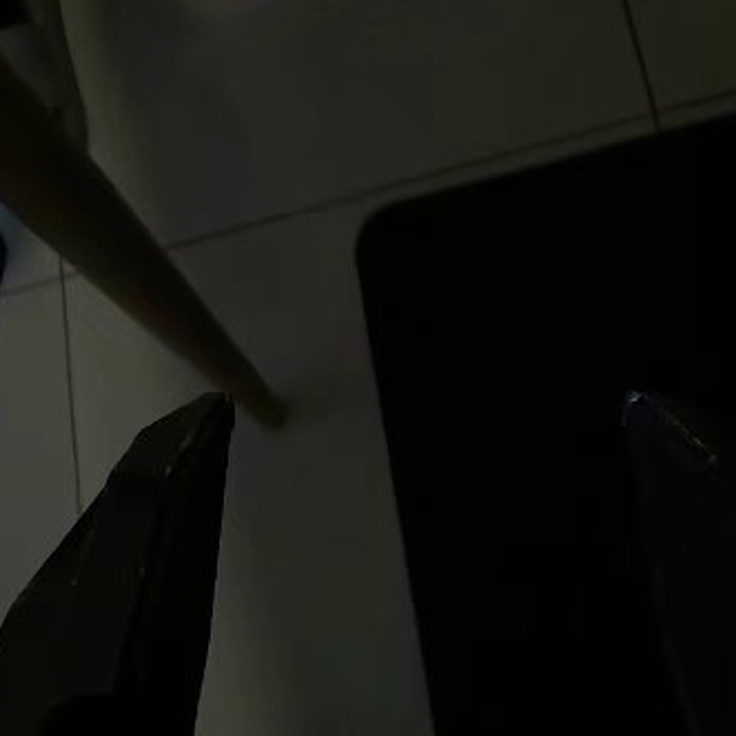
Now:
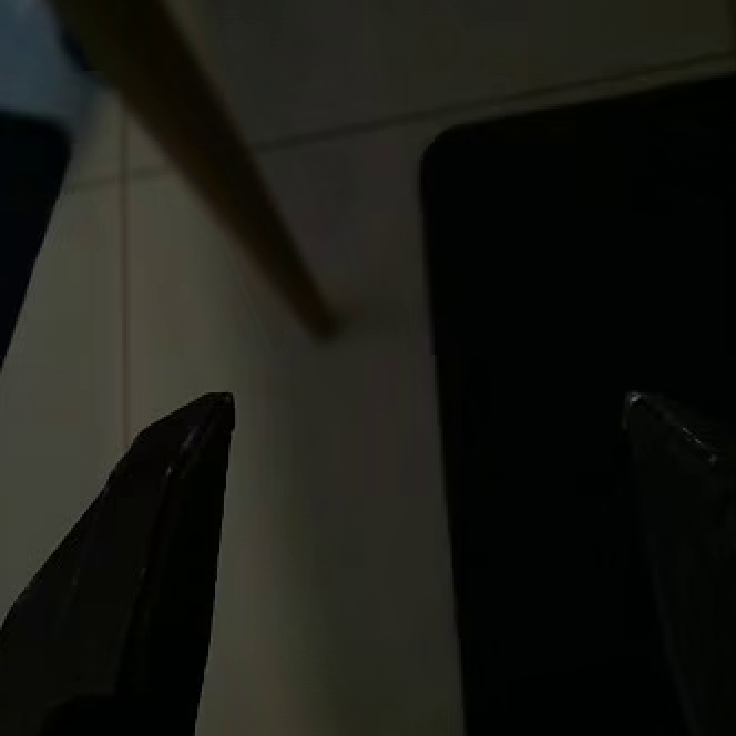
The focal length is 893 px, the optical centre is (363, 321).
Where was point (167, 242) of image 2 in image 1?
[109, 340]
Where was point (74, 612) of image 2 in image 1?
on the gripper
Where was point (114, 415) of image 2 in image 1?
[68, 520]
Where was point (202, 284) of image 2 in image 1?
[148, 380]
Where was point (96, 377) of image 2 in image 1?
[47, 482]
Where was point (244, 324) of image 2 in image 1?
hidden
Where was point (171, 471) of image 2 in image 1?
on the gripper
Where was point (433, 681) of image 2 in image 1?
out of view
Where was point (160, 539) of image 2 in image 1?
on the gripper
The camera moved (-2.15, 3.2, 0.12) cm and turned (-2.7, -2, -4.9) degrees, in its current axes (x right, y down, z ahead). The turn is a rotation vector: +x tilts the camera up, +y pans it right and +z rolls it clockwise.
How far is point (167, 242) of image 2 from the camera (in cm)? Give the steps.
In image 1: (109, 340)
Lens distortion: small
Without the rotation = (109, 340) rotated by (2.7, 2, 4.9) degrees = (143, 278)
Parallax in y = 278 - 242 = 36 px
Pixels from centre = 278 - 321 = -43 px
Depth = (focal length · move down - pixels from centre · move ahead) / parallax = (893 · 3.2 - (-43) · 0.12) / 36 = (2857.6 - (-5.16)) / 36 = 2862.76 / 36 = 79.5 cm
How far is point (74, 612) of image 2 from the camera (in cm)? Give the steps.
In image 1: it moves with the camera, so can't triangulate
Depth ≈ 7.3 cm
